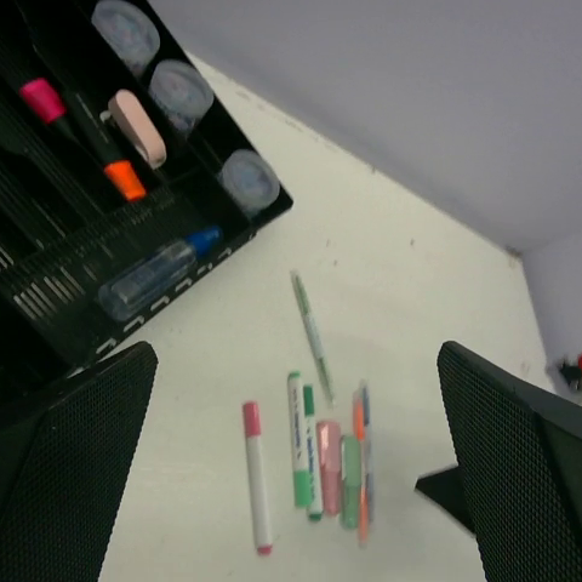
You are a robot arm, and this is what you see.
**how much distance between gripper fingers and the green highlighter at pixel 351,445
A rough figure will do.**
roughly 35 cm

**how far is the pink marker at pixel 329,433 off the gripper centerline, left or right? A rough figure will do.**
right 2 cm

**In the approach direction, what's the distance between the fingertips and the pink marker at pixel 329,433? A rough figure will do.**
roughly 12 cm

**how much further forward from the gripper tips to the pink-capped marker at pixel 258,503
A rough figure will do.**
roughly 5 cm

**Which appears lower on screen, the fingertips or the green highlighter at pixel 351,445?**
the green highlighter at pixel 351,445

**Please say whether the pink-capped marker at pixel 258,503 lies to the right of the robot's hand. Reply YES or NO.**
NO

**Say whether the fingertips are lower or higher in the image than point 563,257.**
lower

